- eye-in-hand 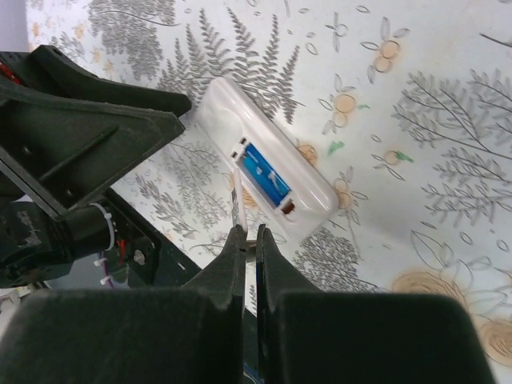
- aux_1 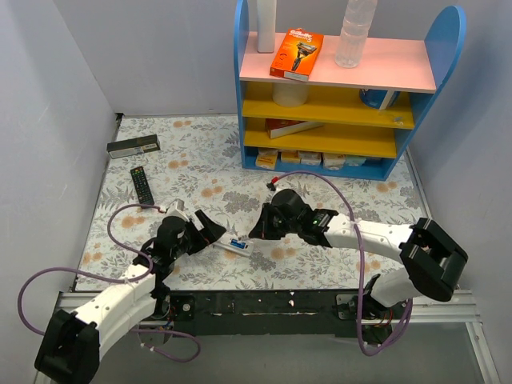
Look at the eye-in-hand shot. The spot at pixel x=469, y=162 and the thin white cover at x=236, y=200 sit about 12.0cm from each other.
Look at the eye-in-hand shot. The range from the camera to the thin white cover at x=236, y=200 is 16.8cm.
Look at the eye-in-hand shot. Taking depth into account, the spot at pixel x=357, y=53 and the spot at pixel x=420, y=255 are 12.2cm apart.
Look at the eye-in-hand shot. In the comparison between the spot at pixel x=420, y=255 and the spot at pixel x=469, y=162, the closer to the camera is the spot at pixel x=469, y=162.
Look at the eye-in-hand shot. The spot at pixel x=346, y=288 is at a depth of 21.7cm.
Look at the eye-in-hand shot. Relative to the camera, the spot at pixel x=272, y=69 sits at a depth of 21.6cm.
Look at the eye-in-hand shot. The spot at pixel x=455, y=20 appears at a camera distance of 14.8cm.
